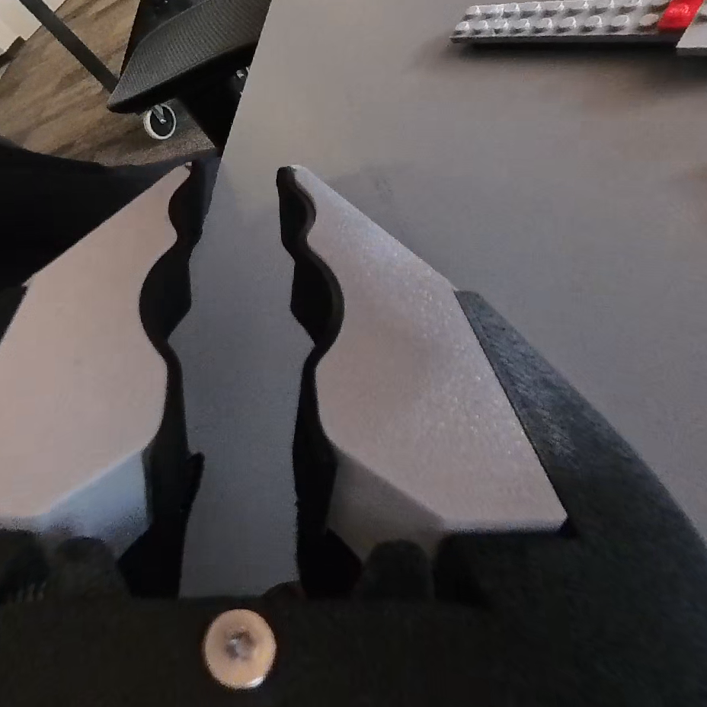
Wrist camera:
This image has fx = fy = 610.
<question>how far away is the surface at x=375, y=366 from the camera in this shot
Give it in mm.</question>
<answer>86 mm.</answer>
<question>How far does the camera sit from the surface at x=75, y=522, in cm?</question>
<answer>6.6 cm.</answer>
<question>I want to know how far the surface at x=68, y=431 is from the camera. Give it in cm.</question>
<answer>7.1 cm.</answer>
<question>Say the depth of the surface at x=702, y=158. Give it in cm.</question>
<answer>16.8 cm.</answer>
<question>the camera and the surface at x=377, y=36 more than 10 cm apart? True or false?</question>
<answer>True.</answer>
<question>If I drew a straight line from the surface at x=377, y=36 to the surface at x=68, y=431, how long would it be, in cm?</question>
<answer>24.6 cm.</answer>
